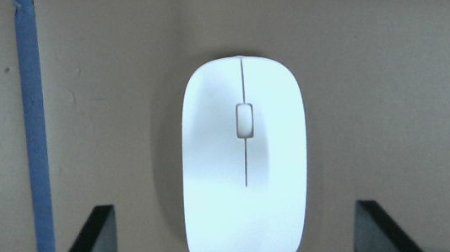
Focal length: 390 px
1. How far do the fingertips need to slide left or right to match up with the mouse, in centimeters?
Right: 0.7 cm.
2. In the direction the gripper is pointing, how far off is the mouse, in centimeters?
2.0 cm.
